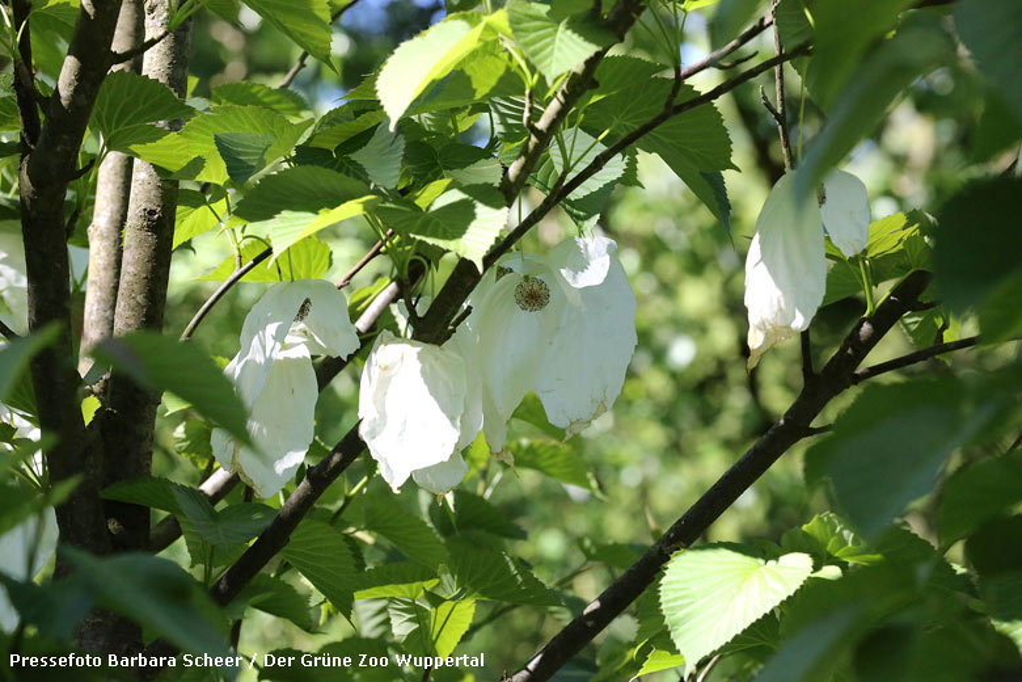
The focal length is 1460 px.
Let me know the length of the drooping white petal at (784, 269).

12 centimetres

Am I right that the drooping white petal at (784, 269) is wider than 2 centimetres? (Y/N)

Y

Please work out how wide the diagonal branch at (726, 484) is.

2 centimetres

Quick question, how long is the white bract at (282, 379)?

15 centimetres

